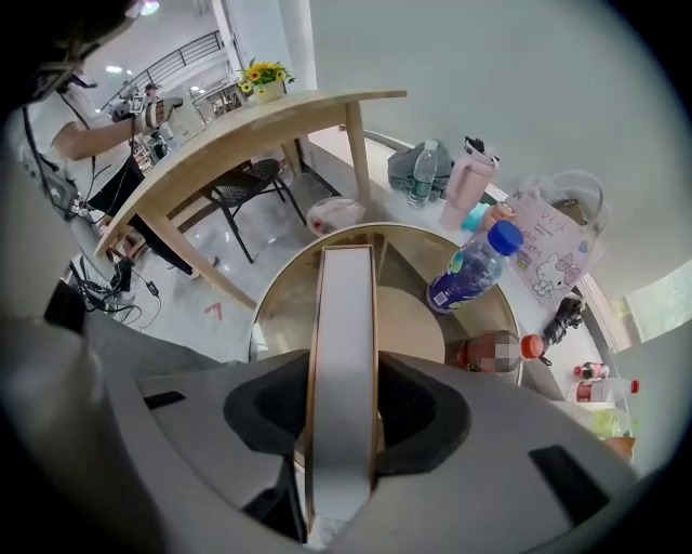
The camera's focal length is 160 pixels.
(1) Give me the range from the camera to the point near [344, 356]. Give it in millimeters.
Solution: 88 mm.
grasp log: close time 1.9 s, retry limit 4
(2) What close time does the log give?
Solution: 1.9 s
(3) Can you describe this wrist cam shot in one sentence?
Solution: A gripper with black fingers is at a round table with bottles on it, with a wooden table, a chair, a person and a cluttered ledge around it.
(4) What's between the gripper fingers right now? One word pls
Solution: Box
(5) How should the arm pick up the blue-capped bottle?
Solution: Grip it gently around the body and keep it upright so the plastic doesn't get crushed.
